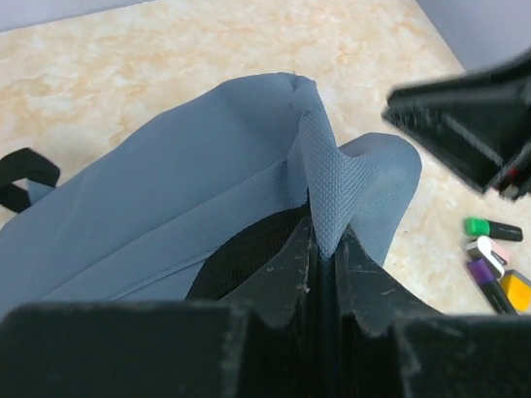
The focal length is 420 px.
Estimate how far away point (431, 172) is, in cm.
65.4
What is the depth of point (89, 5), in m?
0.53
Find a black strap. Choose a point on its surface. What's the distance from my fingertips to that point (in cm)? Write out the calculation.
Where the fingertips would meet: pixel (325, 231), depth ~ 14.9 cm
Black strap: pixel (22, 164), depth ~ 40.7 cm
Forward = object depth - fingertip depth = 40.7 - 14.9 = 25.8 cm
Right of the fingertips ~ -29.7 cm
Down from the fingertips ~ -3.1 cm
Straight-line distance = sqrt(forward**2 + right**2 + down**2) = sqrt(25.8**2 + (-29.7)**2 + (-3.1)**2) = 39.5 cm
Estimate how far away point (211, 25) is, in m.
0.60
